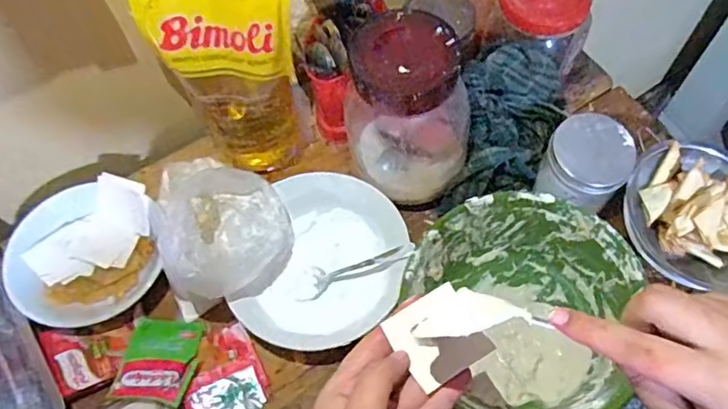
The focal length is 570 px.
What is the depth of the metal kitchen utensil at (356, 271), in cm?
60.5
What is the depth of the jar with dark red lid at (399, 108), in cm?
60.3
